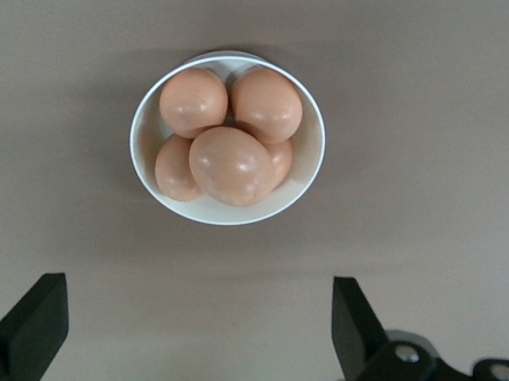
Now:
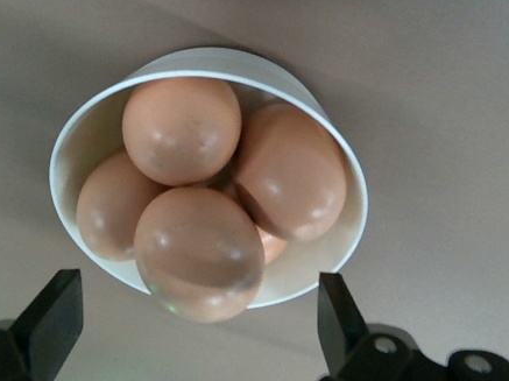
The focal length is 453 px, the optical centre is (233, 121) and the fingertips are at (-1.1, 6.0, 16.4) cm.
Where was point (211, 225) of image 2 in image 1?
[227, 143]
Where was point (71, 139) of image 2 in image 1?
[139, 132]
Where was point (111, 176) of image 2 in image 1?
[169, 150]
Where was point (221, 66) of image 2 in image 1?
[201, 59]
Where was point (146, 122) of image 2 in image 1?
[172, 104]
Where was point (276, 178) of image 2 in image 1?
[258, 110]
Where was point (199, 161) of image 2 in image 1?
[208, 113]
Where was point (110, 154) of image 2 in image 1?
[165, 140]
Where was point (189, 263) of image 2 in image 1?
[224, 168]
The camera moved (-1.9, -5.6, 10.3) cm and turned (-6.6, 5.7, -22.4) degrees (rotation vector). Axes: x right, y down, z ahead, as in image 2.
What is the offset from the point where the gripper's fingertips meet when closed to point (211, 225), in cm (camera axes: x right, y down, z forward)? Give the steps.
In image 1: (227, 143)
Lens distortion: small
Without the rotation = (227, 143) rotated by (6.6, -5.7, 22.4) degrees = (185, 79)
Parallax in y = 79 - 225 = -146 px
Pixels from centre = 79 - 121 = -42 px
Depth = (focal length * move down - pixels from centre * move ahead) / parallax = (453 * (-5.6) - (-42) * 10.3) / (-146) = (-2536.8 - (-432.6)) / (-146) = -2104.2 / (-146) = 14.4 cm
Right of the camera = (x - centre x) * depth / focal length = (211 - 233) * 14.4 / 453 = -0.7 cm
Down from the camera = (y - centre y) * depth / focal length = (225 - 121) * 14.4 / 453 = 3.3 cm
Offset = (right, down, depth) - fingertips = (-0.7, 3.3, 14.4) - (-1.1, 6.0, 16.4) = (0.4, -2.7, -2.0) cm
Between the fingers? no
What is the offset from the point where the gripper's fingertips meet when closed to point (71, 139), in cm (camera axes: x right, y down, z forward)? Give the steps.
In image 1: (139, 132)
Lens distortion: small
Without the rotation = (139, 132) rotated by (6.6, -5.7, 22.4) degrees = (104, 34)
Parallax in y = 34 - 139 = -105 px
Pixels from centre = 34 - 121 = -87 px
Depth = (focal length * move down - pixels from centre * move ahead) / parallax = (453 * (-5.6) - (-87) * 10.3) / (-105) = (-2536.8 - (-896.1)) / (-105) = -1640.7 / (-105) = 15.6 cm
Right of the camera = (x - centre x) * depth / focal length = (71 - 233) * 15.6 / 453 = -5.6 cm
Down from the camera = (y - centre y) * depth / focal length = (139 - 121) * 15.6 / 453 = 0.6 cm
Offset = (right, down, depth) - fingertips = (-5.6, 0.6, 15.6) - (-1.1, 6.0, 16.4) = (-4.5, -5.4, -0.8) cm
Between the fingers? no
